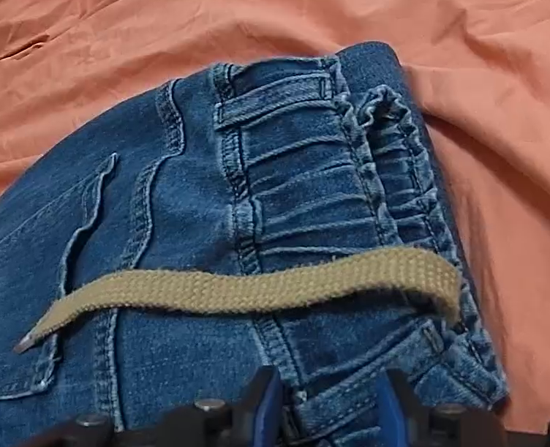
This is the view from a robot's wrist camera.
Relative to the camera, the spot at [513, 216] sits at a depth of 18.2 cm.
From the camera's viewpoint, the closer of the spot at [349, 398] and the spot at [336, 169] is the spot at [349, 398].
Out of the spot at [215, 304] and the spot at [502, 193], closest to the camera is the spot at [215, 304].
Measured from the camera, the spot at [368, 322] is 13.9 cm away.
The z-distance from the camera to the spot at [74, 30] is 67.9 cm.
